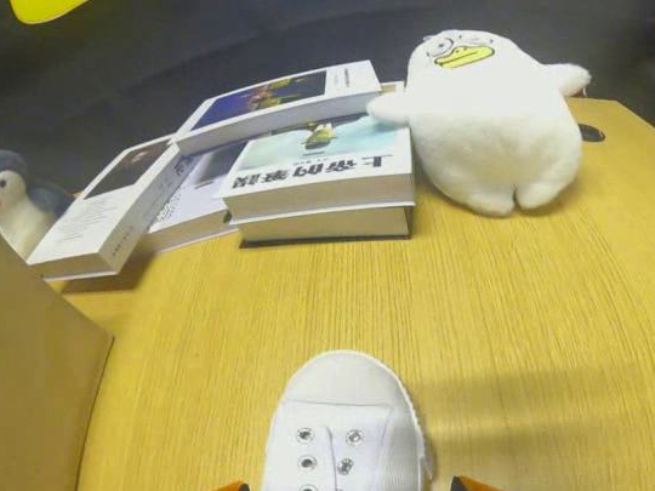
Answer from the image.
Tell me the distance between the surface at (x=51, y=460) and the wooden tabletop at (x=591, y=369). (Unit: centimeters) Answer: about 40.8 cm
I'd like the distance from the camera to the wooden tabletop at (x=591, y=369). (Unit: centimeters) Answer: about 20.2 cm
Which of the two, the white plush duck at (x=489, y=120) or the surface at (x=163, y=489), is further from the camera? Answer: the white plush duck at (x=489, y=120)
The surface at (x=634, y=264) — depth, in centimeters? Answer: about 25.1 cm
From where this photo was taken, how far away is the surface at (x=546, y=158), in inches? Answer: about 11.1 in
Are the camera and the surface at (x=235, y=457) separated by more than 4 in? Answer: yes
